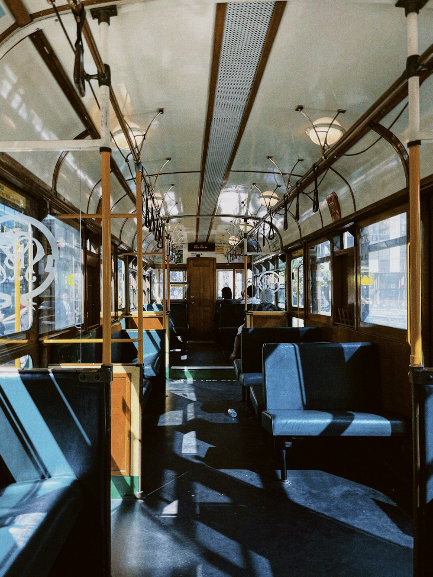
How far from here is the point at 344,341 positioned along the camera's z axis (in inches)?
193

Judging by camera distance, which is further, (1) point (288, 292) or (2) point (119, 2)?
(1) point (288, 292)

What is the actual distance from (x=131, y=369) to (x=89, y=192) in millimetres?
2609

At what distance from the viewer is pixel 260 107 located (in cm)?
352

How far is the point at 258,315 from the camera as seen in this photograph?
764cm

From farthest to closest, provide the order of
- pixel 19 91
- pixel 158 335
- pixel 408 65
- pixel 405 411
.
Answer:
pixel 158 335 > pixel 405 411 > pixel 19 91 > pixel 408 65

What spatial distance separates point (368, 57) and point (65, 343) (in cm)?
304

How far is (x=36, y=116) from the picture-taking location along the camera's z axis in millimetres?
2963

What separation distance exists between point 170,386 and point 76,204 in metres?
3.33

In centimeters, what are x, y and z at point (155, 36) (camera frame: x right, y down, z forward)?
(-38, -159, 255)

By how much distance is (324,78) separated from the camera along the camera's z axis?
304 cm

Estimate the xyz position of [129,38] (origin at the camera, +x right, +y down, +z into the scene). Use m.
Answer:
(-0.55, -1.58, 2.55)

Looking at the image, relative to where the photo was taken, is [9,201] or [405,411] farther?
[405,411]

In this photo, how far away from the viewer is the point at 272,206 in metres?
7.04

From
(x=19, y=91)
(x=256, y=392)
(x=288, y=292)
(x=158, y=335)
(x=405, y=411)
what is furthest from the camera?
(x=288, y=292)

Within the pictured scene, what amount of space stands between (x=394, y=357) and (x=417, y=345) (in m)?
1.85

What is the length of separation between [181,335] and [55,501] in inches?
330

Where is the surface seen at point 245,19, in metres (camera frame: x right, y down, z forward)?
(0.17, -1.58, 2.38)

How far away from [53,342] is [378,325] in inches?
118

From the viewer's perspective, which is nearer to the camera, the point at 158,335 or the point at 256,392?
the point at 256,392

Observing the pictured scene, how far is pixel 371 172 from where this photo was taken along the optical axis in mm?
4105

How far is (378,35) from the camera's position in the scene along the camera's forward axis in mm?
2521

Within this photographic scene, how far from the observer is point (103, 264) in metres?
2.09
